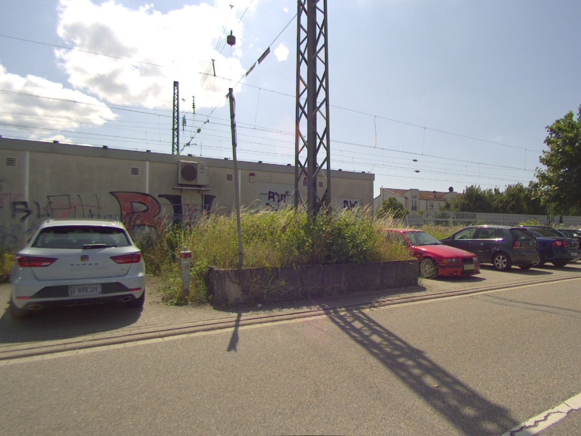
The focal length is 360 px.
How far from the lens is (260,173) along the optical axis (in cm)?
1337

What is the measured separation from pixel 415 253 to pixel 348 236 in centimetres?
363

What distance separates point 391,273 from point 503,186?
59.3 m

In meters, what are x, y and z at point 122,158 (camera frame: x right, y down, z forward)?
(-5.19, -1.75, 11.48)

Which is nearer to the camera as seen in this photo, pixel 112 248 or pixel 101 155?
pixel 112 248

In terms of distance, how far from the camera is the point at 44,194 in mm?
10587

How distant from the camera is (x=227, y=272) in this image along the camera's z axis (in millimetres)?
6185

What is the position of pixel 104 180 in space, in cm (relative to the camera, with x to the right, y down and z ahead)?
(-562, -110, 1125)

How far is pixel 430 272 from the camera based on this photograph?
955cm

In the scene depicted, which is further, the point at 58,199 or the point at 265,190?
the point at 265,190

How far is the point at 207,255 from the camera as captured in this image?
7379 mm

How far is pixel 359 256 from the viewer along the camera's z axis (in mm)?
7668

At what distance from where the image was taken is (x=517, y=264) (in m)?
12.1

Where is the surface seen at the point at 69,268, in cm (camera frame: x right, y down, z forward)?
(-299, 66, 508)

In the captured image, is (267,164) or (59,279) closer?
(59,279)

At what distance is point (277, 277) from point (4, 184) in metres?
8.60

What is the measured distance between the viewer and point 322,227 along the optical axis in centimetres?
732

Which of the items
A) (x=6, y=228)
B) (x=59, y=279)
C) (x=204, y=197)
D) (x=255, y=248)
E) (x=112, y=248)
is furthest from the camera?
(x=204, y=197)

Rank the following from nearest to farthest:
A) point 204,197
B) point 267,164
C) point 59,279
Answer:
point 59,279 → point 204,197 → point 267,164

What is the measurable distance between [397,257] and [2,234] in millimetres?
10414

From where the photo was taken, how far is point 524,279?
29.7 ft

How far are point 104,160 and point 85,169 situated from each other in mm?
566

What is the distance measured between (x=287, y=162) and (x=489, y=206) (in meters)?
48.0
